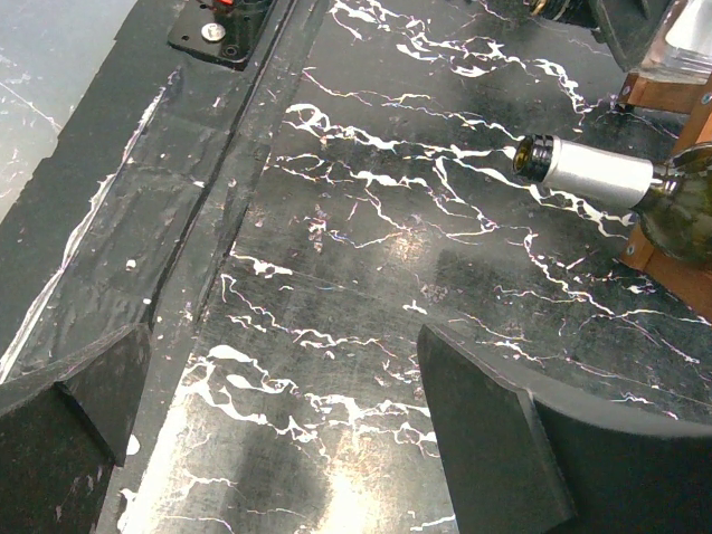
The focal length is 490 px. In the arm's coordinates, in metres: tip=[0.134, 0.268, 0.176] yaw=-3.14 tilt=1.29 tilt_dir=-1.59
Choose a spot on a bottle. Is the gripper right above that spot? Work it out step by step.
Bottle: pixel (694, 196)
Spot straight below the gripper: (262, 408)
Gap right in the picture: about 0.233 m
Gap up in the picture: about 0.099 m
Picture right, in the arm's axes = (cos(yaw), sin(yaw)) = (cos(-3.14), sin(-3.14)) = (-1.000, -0.002)
Picture up, in the arm's axes = (-sin(yaw), cos(yaw)) = (0.002, -1.000)
Move = gap right * picture right + gap up * picture up = 0.233 * (-1.000, -0.002) + 0.099 * (0.002, -1.000) = (-0.233, -0.099) m
New position = tip + move = (0.134, 0.268) + (-0.233, -0.099) = (-0.099, 0.169) m
Distance to move = sqrt((-0.233)^2 + (-0.099)^2) = 0.253 m
Lined up (within 0.02 m)? 0.253 >= 0.02, so no
